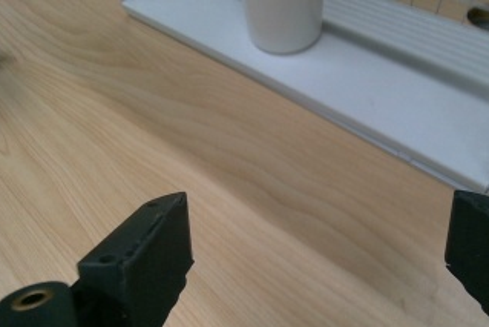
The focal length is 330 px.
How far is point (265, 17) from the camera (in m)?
0.257
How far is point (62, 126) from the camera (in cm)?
27.6
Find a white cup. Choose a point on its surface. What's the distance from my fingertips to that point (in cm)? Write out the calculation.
Where the fingertips would meet: pixel (315, 203), depth ≈ 11.2 cm
White cup: pixel (284, 23), depth ≈ 25.7 cm
Forward = object depth − fingertip depth = 25.7 − 11.2 = 14.5 cm
Right of the fingertips ≈ -1.3 cm
Down from the fingertips ≈ -13.0 cm
Straight-line distance = √(forward² + right² + down²) = √(14.5² + (-1.3)² + (-13.0)²) = 19.5 cm
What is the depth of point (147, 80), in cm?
30.0
